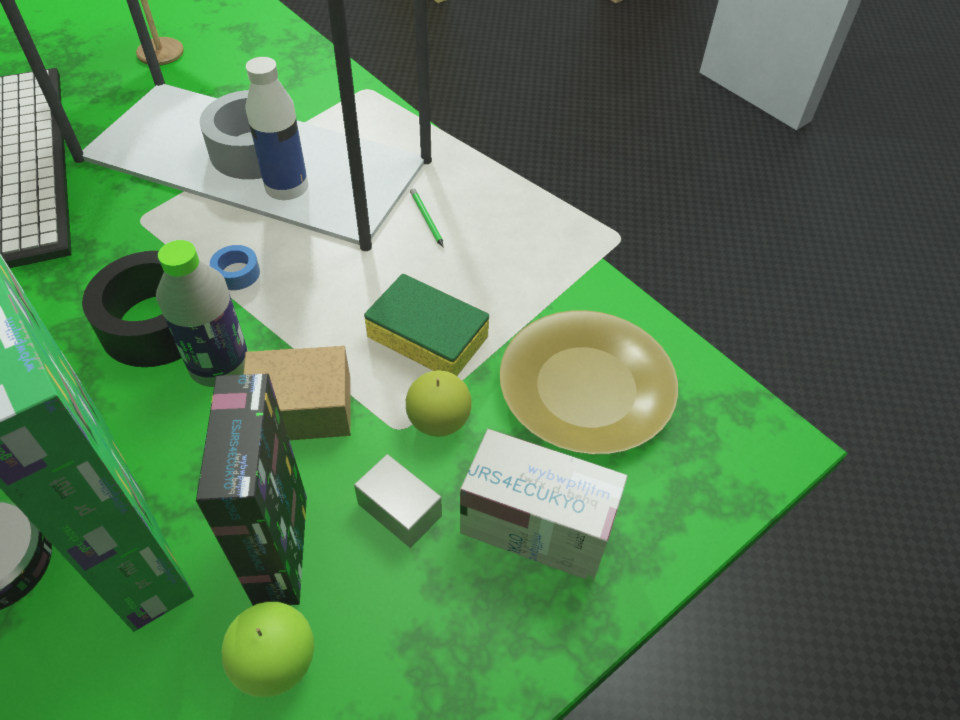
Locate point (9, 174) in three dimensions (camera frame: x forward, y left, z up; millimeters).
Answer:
(918, 542, 214)

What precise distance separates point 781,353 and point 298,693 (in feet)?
4.181

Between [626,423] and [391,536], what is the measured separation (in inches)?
9.35

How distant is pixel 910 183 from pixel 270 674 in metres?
1.933

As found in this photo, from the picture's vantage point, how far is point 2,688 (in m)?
0.589

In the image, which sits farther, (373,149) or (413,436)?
(373,149)

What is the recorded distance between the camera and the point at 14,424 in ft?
1.352

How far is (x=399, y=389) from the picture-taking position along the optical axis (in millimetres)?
763

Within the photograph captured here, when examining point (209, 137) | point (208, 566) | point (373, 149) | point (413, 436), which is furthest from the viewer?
point (373, 149)

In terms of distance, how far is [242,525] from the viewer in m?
0.519

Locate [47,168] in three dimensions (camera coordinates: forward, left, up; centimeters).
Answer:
(92.4, 50.1, 22.2)

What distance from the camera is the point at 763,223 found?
6.012 ft

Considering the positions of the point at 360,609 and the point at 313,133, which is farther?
the point at 313,133

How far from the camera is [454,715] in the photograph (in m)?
0.585

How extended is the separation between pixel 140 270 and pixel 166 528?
0.274m

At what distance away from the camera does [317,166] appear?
952 mm

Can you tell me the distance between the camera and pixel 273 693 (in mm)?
562
